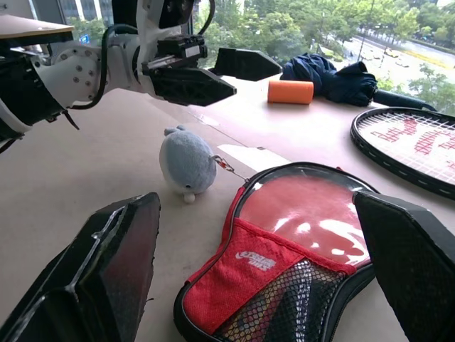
Splitting the image down the middle and listing items per half, on which half's list, right or left, does the racket appear?
A: right
B: left
A
Which way would a fan aimed from the plush charm at the racket push the air, right or left as seen by the camera?
A: right
B: left
A
